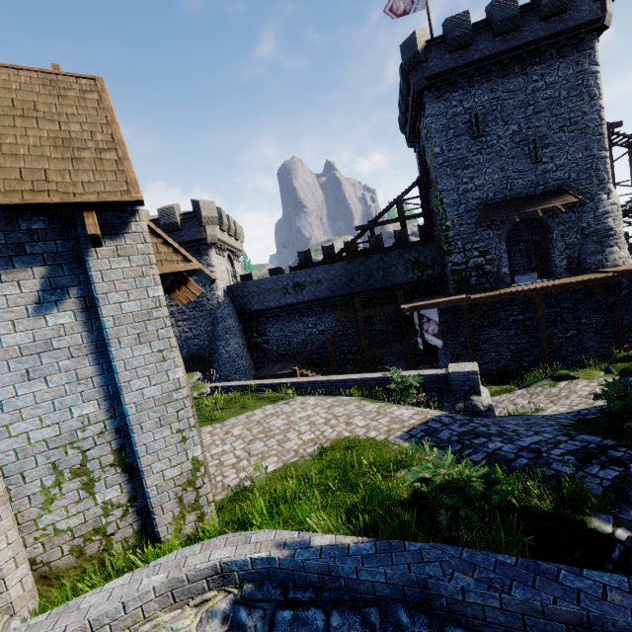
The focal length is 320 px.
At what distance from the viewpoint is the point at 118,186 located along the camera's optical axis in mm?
5121

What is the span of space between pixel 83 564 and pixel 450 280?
76.1 feet

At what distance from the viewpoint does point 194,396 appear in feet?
50.0

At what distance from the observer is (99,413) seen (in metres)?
5.23

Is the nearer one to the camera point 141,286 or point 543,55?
point 141,286

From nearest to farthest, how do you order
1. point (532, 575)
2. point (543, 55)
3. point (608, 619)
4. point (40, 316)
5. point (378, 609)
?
point (608, 619) < point (532, 575) < point (378, 609) < point (40, 316) < point (543, 55)

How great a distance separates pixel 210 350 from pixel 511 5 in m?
30.0

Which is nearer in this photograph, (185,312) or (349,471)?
(349,471)

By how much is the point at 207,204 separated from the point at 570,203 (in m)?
24.8

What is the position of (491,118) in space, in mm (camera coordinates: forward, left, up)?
(20391, -11310, 12776)

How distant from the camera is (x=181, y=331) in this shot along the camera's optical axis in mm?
25859

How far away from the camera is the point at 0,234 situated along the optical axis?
15.3 feet

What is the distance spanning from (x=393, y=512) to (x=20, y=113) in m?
8.96

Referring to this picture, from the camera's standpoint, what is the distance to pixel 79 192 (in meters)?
4.82

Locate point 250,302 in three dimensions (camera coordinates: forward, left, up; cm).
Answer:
(2698, 561, 114)

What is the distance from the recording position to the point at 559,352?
20422mm

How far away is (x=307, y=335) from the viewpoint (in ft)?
88.8

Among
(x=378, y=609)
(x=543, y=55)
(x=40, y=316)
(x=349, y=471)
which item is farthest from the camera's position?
(x=543, y=55)

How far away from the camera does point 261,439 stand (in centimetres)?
908

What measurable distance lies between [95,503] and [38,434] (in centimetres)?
144

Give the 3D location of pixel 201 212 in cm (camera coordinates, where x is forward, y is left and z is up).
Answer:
(2402, 867, 784)

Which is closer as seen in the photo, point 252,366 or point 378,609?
point 378,609

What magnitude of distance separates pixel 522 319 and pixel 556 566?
21.0m
